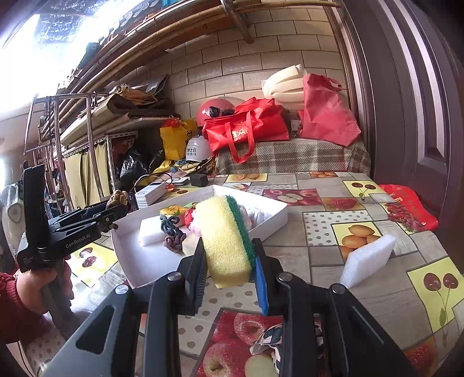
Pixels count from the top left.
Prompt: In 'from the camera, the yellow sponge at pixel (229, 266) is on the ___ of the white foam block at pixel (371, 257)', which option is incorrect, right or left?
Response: Right

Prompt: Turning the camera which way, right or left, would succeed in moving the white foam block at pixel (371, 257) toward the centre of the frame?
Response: Right

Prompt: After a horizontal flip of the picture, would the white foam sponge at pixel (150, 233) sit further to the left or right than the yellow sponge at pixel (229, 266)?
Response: Right

